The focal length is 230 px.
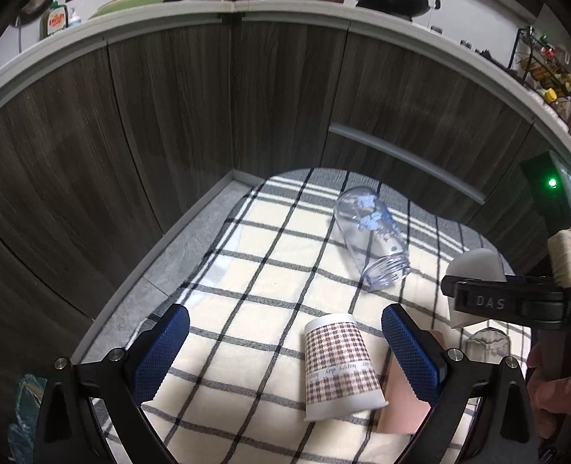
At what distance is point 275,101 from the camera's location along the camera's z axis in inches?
28.02

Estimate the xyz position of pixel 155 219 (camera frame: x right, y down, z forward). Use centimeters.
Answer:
(-43.3, -4.6, 69.3)

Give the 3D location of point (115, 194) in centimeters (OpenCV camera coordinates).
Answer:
(-45.0, -10.4, 49.4)

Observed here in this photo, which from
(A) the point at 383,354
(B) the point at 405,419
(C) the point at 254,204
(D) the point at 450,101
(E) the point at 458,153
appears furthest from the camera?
(E) the point at 458,153

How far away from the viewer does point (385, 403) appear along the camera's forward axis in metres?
0.137

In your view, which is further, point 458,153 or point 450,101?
point 458,153

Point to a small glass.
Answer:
(488,344)

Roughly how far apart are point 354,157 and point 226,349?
2.324 ft

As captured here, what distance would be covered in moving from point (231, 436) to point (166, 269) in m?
0.747

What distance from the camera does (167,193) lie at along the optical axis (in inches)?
27.51

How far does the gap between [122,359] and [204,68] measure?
777 mm

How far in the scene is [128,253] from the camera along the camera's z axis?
24.44 inches

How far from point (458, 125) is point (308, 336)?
68.5cm

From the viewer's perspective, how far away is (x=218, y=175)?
956 mm

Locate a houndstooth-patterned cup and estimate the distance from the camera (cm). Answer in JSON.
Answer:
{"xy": [339, 365], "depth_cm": 16.2}

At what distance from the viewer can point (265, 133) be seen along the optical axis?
0.827 m

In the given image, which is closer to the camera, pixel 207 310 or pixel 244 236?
pixel 207 310

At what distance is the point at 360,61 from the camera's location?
0.501 m

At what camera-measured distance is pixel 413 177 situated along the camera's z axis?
0.676m
